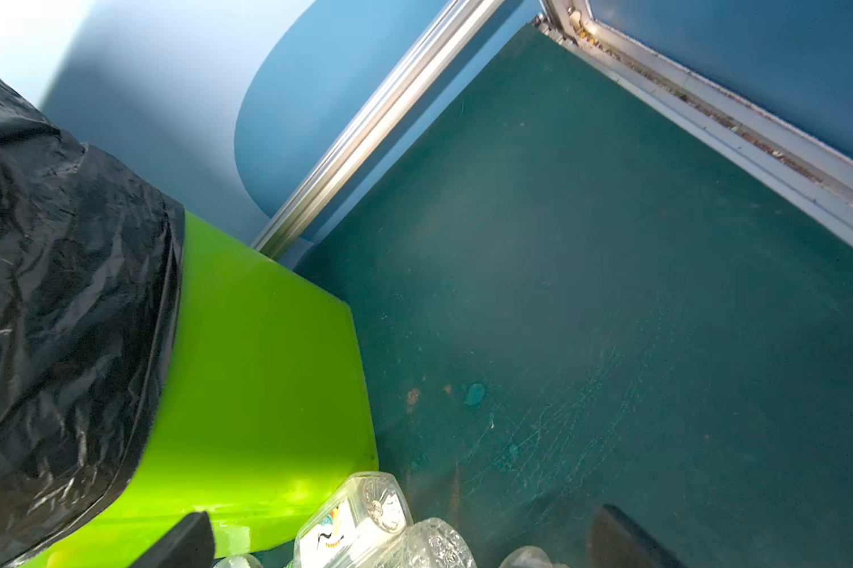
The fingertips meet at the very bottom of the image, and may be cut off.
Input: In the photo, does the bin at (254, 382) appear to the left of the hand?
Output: Yes.
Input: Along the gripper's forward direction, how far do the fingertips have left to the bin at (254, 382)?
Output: 18.5 cm.
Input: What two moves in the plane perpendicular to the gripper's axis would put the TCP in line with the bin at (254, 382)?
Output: Left 10.1 cm, then down 9.5 cm.
